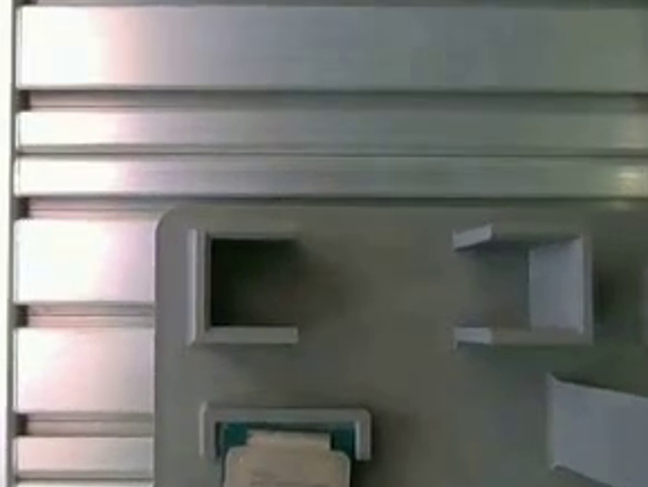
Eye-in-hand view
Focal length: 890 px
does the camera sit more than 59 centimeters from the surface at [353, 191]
No.

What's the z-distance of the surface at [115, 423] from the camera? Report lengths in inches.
12.5 inches.

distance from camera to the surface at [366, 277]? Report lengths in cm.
32.6 centimeters.

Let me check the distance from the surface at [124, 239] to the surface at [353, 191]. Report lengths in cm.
8.6 centimeters.

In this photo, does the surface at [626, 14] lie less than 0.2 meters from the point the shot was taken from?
No.

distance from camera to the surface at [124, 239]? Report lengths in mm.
320 millimeters.

